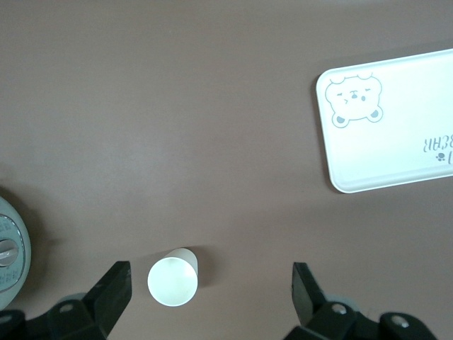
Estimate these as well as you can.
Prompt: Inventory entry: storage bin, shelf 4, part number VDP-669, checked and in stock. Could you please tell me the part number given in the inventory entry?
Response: The part number is VDP-669.

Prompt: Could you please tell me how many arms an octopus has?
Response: An octopus has eight arms.

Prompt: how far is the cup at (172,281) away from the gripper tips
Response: My estimate: 28.8 centimetres.

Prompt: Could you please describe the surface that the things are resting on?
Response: They are resting on a smooth, plain greyish-brown surface.

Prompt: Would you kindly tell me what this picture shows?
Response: It shows a white tray with a bear drawing, a small white cylindrical object and part of a rounded pale object with a dial on a plain surface, with two black gripper fingers at the bottom edge.

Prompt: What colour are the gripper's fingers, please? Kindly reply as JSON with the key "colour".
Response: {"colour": "black"}

